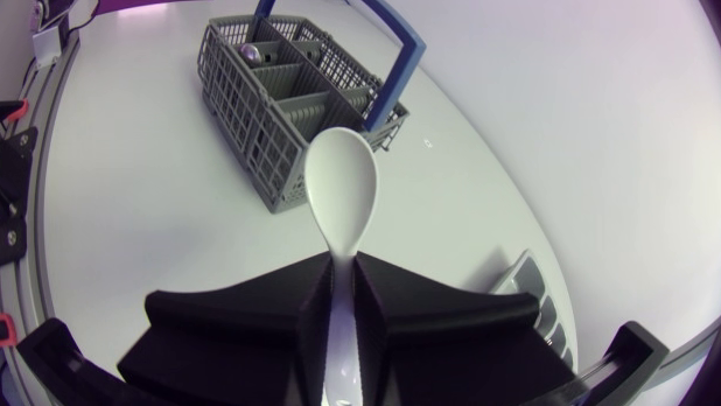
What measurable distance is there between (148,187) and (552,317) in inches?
24.45

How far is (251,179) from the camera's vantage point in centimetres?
27.6

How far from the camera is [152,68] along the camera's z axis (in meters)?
0.28

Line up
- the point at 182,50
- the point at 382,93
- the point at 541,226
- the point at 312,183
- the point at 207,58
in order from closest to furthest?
1. the point at 312,183
2. the point at 382,93
3. the point at 207,58
4. the point at 182,50
5. the point at 541,226

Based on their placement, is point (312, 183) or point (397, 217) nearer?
point (312, 183)

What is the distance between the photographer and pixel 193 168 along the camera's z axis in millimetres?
250

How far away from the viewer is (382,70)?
58.3 centimetres

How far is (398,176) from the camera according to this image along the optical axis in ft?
1.32

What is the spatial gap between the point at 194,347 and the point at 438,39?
848 mm

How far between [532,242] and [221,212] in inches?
24.46

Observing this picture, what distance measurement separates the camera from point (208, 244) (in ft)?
0.73

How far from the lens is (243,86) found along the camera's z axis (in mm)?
211

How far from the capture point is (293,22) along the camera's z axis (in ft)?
0.97

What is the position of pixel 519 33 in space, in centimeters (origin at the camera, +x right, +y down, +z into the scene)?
(41.8, -42.3, 48.4)

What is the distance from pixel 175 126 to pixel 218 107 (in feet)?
0.23

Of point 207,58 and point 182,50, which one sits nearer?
point 207,58

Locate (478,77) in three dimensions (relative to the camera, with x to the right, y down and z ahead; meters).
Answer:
(0.330, -0.337, 0.617)

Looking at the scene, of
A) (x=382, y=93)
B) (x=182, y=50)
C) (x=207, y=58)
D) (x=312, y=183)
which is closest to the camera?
(x=312, y=183)

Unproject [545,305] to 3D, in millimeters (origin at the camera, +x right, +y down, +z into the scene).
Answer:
(330, 186, 363)

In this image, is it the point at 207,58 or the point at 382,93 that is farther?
the point at 207,58

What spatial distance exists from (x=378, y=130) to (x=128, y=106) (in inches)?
12.88

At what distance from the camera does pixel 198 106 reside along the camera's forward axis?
290 millimetres

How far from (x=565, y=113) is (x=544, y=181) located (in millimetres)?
186
